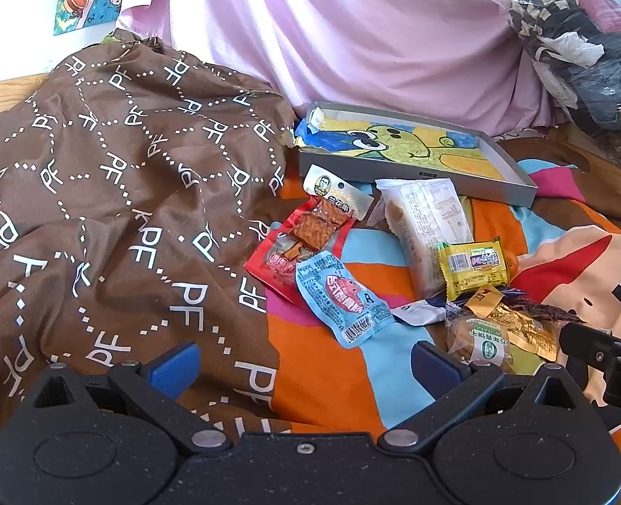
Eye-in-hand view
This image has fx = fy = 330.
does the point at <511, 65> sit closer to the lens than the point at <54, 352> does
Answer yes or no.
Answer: no
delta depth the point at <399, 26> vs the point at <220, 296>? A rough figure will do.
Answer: 323 mm
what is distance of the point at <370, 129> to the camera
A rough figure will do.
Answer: 566 mm
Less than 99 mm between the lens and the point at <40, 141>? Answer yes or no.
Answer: no
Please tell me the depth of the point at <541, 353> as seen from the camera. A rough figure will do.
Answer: 225 mm
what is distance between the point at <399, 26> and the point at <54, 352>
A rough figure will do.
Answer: 724 mm
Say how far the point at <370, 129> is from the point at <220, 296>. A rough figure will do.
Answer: 470 mm
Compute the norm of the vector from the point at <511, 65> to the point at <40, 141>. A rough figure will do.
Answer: 884 mm
